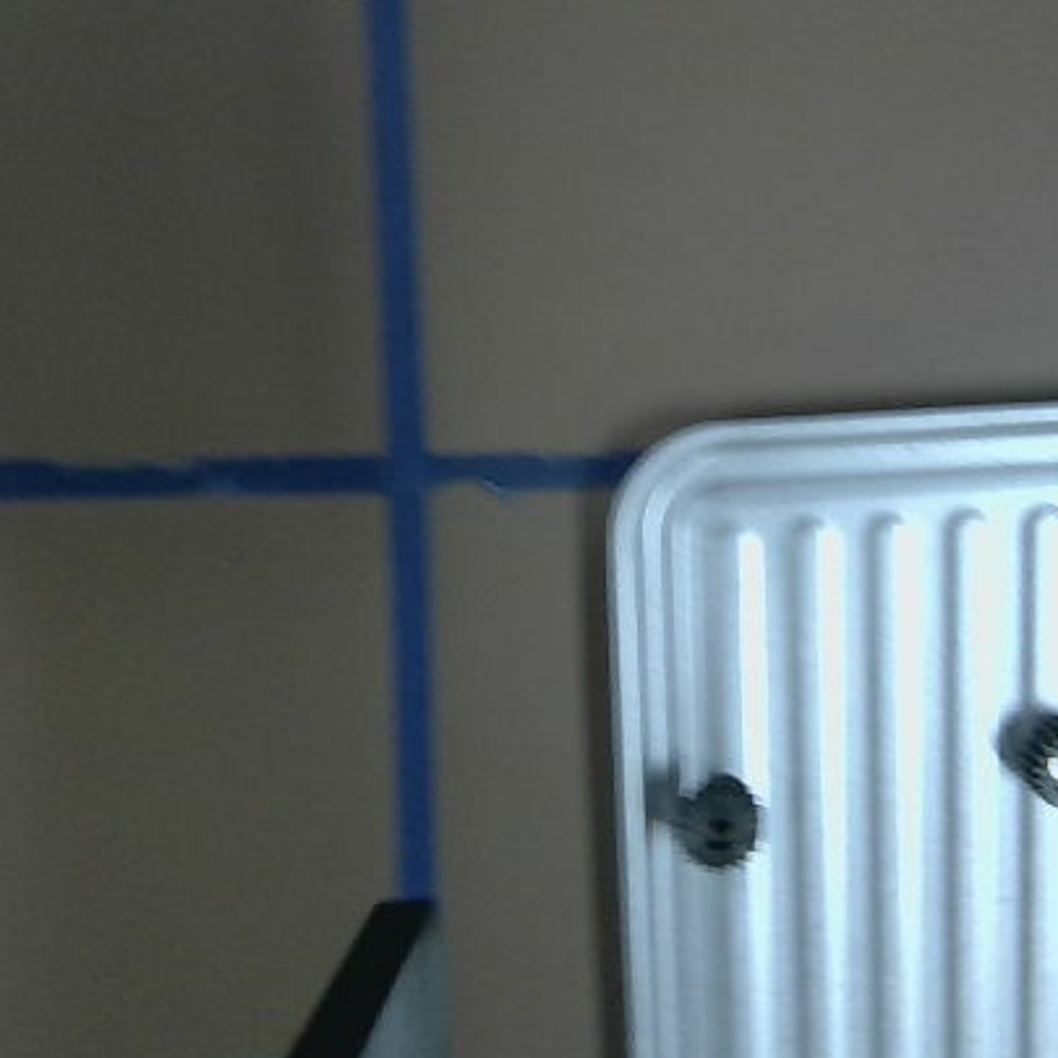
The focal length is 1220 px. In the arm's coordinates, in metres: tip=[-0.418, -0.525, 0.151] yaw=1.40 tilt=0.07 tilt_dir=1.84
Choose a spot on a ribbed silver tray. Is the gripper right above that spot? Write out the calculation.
Ribbed silver tray: pixel (855, 594)
Spot straight below the gripper: (722, 660)
Gap right in the picture ≈ 0.035 m
Gap up in the picture ≈ 0.017 m
Picture right, in the arm's axes = (cos(yaw), sin(yaw)) = (cos(1.40), sin(1.40)) = (0.170, 0.985)
Picture up, in the arm's axes = (-sin(yaw), cos(yaw)) = (-0.985, 0.170)
Move = gap right × picture right + gap up × picture up = 0.035 × (0.170, 0.985) + 0.017 × (-0.985, 0.170) = (-0.011, 0.037) m
New position = tip + move = (-0.418, -0.525) + (-0.011, 0.037) = (-0.429, -0.488) m
Length of the move = √((-0.011)² + 0.037²) = 0.039 m
Lined up (within 0.02 m)? 0.039 ≥ 0.02, so no
